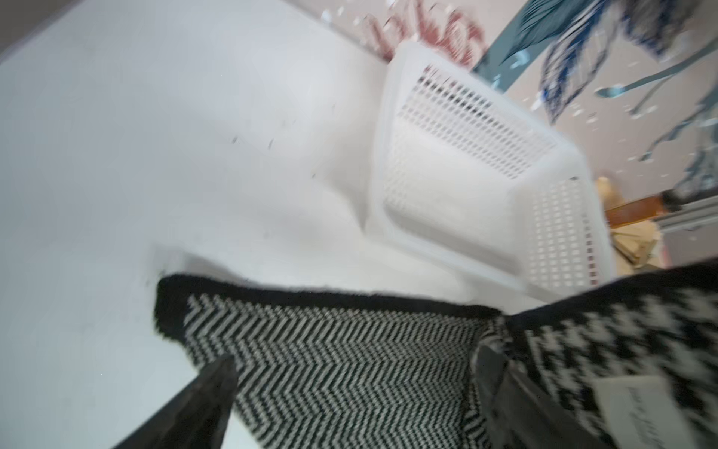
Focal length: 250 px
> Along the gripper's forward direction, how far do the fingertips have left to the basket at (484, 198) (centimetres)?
33.5 cm
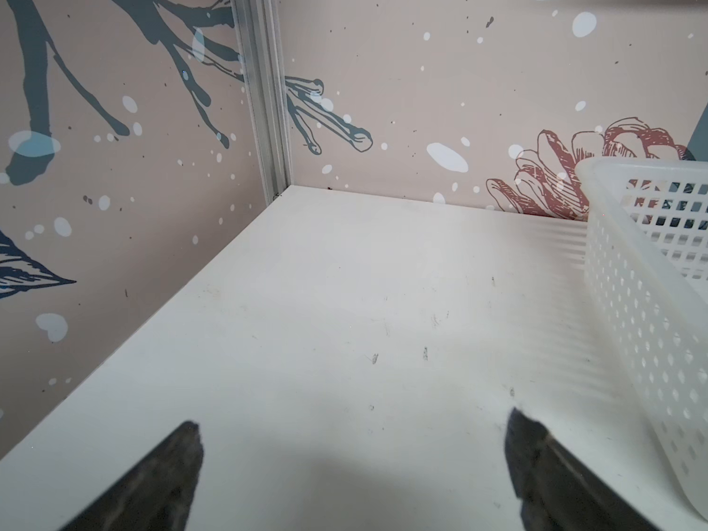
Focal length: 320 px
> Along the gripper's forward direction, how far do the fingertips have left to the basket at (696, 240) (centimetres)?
19.4 cm
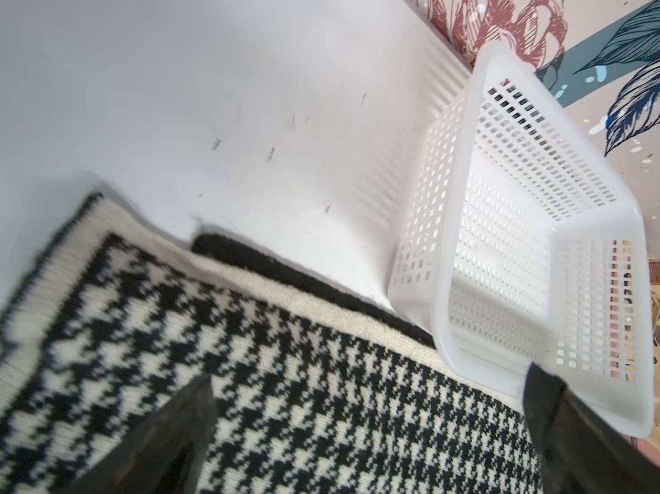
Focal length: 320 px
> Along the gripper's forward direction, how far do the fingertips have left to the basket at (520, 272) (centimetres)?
27.7 cm
